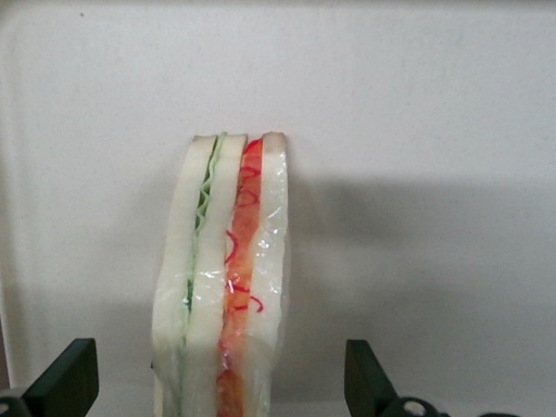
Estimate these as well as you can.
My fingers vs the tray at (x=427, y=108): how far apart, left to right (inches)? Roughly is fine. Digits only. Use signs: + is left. -4
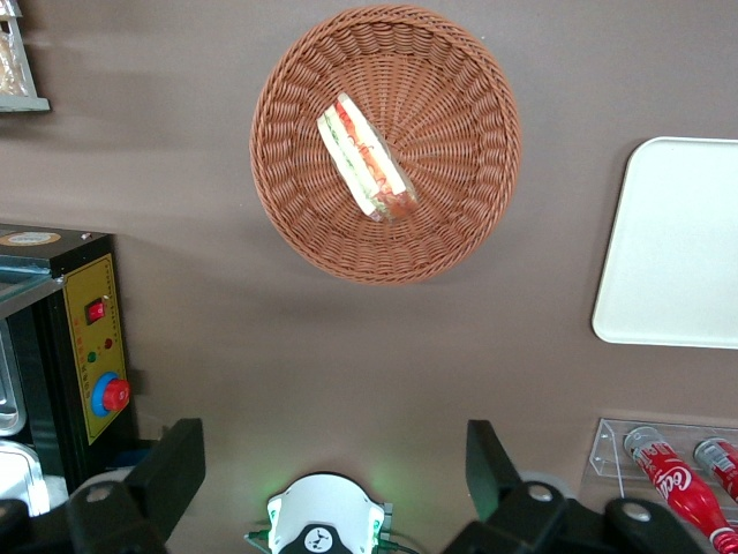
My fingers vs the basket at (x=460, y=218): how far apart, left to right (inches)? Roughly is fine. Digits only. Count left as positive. -5
